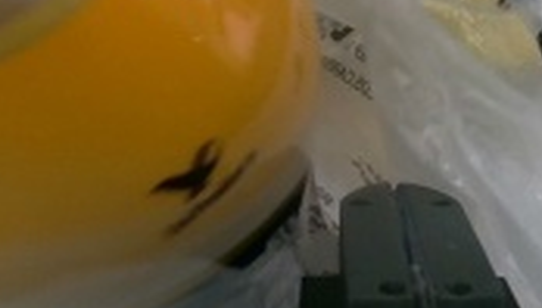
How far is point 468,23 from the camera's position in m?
0.212

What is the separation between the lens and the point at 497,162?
0.194 metres

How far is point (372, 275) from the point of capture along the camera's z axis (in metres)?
0.087

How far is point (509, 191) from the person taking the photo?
191 mm

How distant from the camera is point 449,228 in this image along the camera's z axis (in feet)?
0.331

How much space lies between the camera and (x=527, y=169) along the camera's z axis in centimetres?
19.2

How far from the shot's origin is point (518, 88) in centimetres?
20.0

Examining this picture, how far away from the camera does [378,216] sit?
4.33 inches

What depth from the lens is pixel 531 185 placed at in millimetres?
191
